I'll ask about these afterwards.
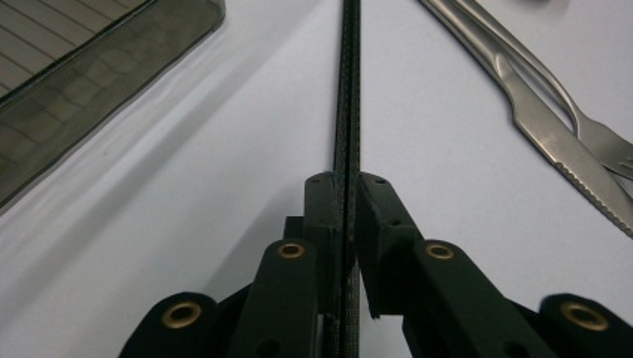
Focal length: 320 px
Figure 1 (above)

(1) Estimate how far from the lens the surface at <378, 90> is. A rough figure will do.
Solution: ~15 centimetres
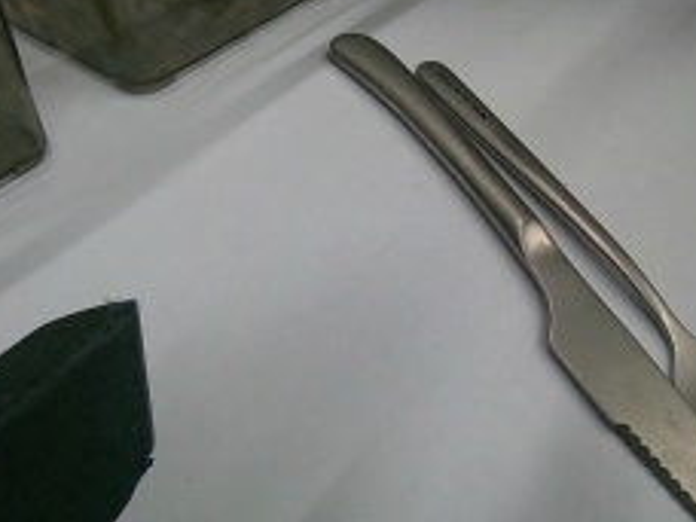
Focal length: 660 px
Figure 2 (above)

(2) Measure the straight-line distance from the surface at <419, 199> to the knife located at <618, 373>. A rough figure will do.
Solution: ~8 centimetres
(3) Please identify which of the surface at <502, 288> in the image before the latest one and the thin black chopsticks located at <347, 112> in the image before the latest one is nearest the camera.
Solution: The surface at <502, 288> in the image before the latest one
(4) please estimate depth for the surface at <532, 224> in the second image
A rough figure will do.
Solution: ~18 centimetres
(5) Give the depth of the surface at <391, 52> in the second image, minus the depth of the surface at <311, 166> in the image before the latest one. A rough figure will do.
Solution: 11 centimetres
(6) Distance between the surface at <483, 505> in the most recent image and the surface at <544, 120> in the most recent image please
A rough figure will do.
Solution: ~14 centimetres
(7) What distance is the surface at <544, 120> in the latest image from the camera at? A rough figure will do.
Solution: ~22 centimetres
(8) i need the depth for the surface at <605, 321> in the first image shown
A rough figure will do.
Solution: ~5 centimetres
